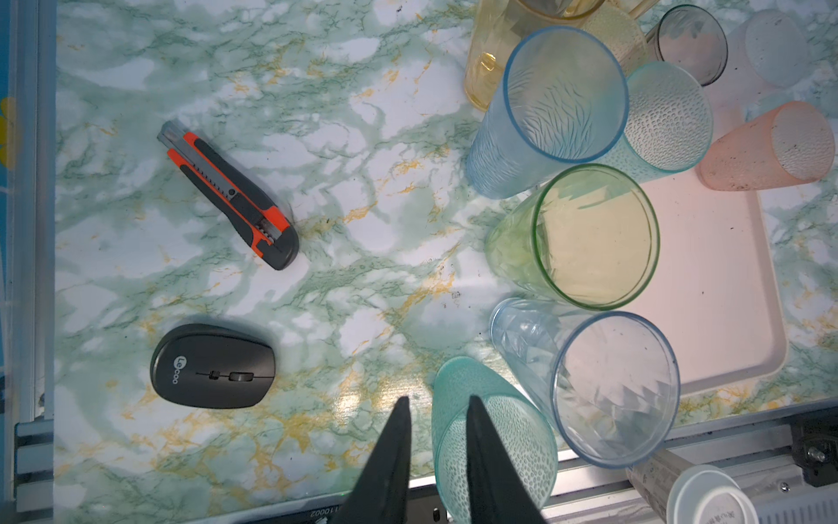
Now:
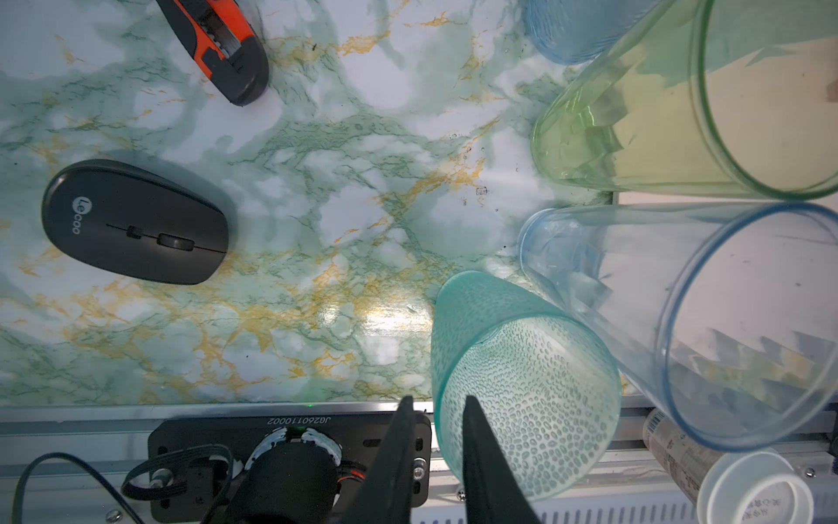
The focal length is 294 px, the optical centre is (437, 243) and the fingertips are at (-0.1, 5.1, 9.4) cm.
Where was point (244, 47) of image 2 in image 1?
[283, 234]
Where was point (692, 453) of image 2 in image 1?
[659, 483]
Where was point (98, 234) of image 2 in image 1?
[189, 381]
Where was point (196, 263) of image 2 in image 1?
[254, 389]
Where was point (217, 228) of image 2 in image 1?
[268, 359]
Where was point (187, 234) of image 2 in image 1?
[249, 369]
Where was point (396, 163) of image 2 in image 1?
[391, 287]
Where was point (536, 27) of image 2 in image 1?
[474, 181]
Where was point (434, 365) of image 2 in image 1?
[433, 441]
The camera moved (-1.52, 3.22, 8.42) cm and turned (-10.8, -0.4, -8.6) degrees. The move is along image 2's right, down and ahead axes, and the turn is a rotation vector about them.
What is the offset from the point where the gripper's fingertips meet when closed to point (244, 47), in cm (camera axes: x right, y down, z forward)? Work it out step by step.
In image 1: (283, 234)
Lens distortion: small, but non-square pixels can throw off triangulation
Depth ≈ 17.7 cm
Right of the camera ≈ -11.7 cm
Down from the camera ≈ -11.0 cm
From the fingertips = (right, down, depth) - fingertips = (-11.7, -11.0, 17.7) - (-0.1, 5.1, 9.4) = (-11.6, -16.1, 8.3) cm
Would the fingertips close on that exact spot? no
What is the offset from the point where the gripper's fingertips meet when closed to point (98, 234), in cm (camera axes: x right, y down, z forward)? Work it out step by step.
In image 1: (189, 381)
Lens distortion: small
Without the rotation = (189, 381) rotated by (10.8, 0.4, 8.6) degrees = (193, 283)
Parallax in x = 193 - 98 = 95 px
Pixels from centre = 193 - 437 = -244 px
Depth = (focal length × move right - pixels from centre × move ahead) / parallax = (294 × (-1.52) - (-244) × 8.42) / 95 = (-446.88 - (-2054.48)) / 95 = 1607.6 / 95 = 16.9 cm
Right of the camera = (x - centre x) × depth / focal length = (98 - 437) × 16.9 / 294 = -19.5 cm
Down from the camera = (y - centre y) × depth / focal length = (234 - 243) × 16.9 / 294 = -0.5 cm
From the fingertips = (right, down, depth) - fingertips = (-19.5, -0.5, 16.9) - (-0.1, 5.1, 9.4) = (-19.4, -5.6, 7.5) cm
Would the fingertips close on that exact spot? no
